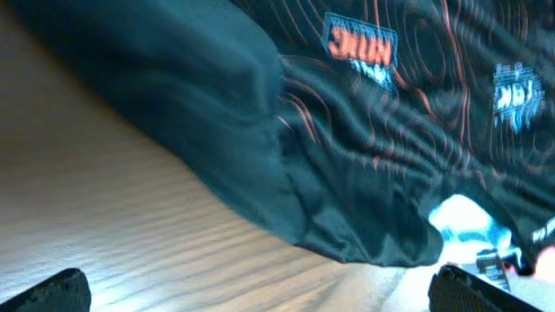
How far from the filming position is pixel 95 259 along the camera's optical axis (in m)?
0.15

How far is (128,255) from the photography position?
155 mm

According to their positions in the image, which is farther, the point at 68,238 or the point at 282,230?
the point at 282,230

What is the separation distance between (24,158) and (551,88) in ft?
1.67

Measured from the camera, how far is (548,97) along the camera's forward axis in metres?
0.42

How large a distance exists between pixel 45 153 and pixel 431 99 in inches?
10.80

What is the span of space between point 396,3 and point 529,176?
9.49 inches

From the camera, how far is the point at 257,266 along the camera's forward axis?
194 mm

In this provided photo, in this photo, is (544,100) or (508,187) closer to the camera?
(508,187)

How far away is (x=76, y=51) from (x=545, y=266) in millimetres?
497

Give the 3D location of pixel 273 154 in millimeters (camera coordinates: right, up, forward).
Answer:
(-2, 1, 198)

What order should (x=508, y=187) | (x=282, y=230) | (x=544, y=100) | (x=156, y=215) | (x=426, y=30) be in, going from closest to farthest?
(x=156, y=215), (x=282, y=230), (x=426, y=30), (x=508, y=187), (x=544, y=100)

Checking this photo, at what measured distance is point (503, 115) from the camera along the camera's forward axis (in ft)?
1.23

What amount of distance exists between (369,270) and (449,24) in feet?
0.75

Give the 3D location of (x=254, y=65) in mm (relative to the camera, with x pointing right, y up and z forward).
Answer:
(-11, 44, 178)

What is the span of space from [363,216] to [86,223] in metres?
0.16

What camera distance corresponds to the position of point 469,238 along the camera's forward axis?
314 millimetres

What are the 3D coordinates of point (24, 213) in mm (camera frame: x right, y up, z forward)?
(-96, -22, 133)

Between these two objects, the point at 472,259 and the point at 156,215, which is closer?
the point at 156,215

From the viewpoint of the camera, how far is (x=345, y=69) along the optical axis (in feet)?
0.80

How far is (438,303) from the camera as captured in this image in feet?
0.31

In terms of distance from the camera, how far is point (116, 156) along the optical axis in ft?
0.51

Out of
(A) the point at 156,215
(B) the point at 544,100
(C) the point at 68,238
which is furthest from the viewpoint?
(B) the point at 544,100
